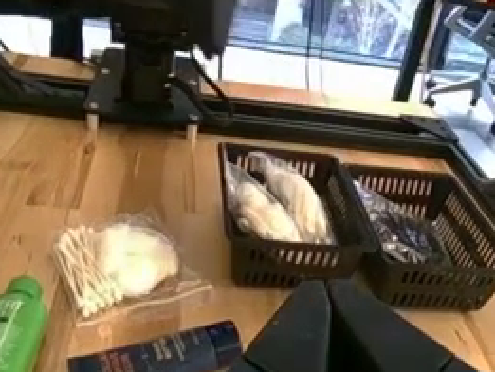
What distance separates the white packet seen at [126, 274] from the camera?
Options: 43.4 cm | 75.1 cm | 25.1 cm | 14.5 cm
43.4 cm
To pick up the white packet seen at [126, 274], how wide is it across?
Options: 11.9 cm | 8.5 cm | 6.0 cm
8.5 cm
